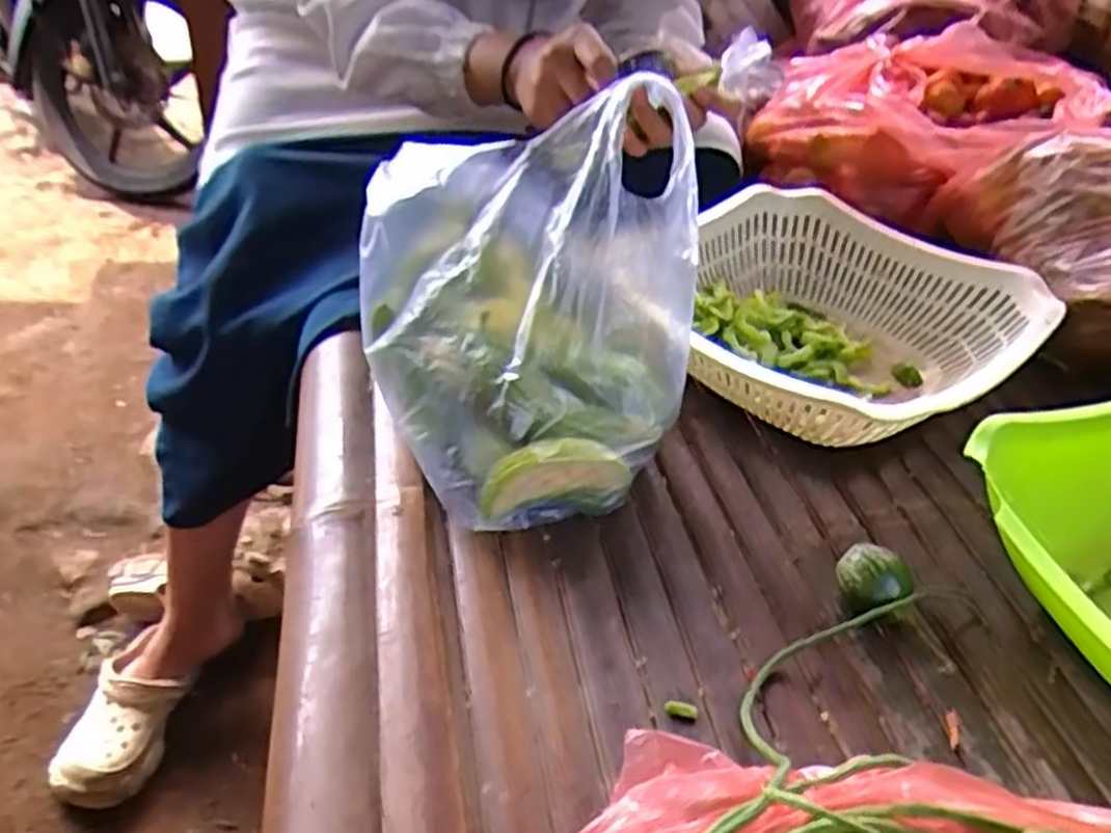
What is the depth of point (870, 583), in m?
0.473
